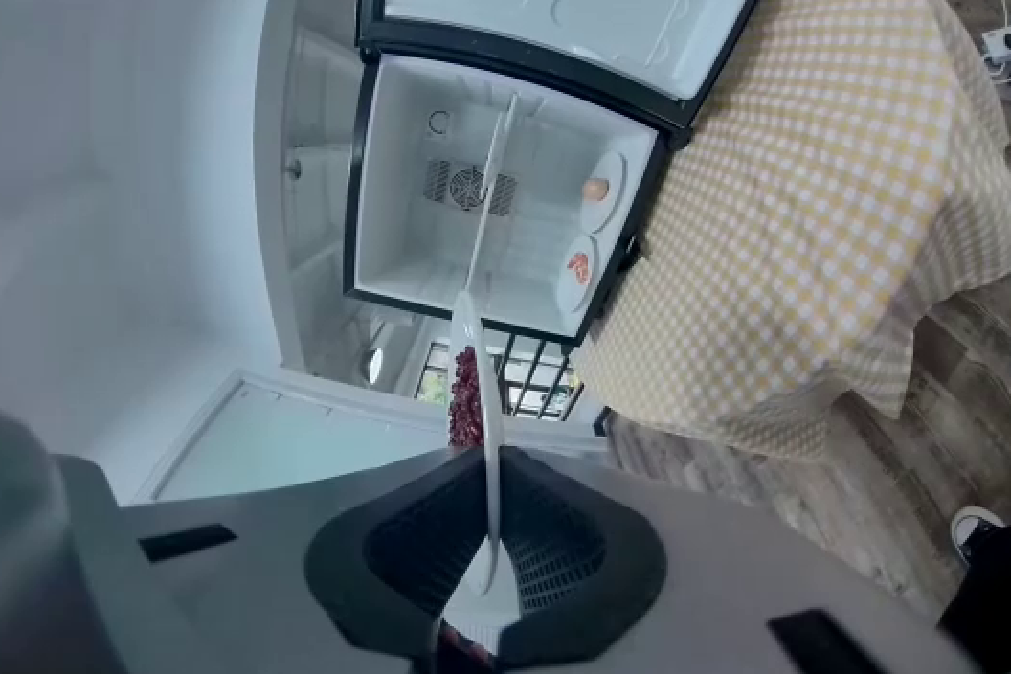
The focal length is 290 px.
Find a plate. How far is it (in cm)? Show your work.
Location: (579, 270)
Edge pixels: (569, 311), (588, 236)
Apparent size = √((588 − 569)² + (311 − 236)²) = 77 px
Actual size ≈ 14.4 cm
Depth = focal length × actual size / apparent size = 290 × 14.4 / 77 = 54.2 cm
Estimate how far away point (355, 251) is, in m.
0.456
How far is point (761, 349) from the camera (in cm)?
21.6
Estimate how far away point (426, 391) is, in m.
4.191
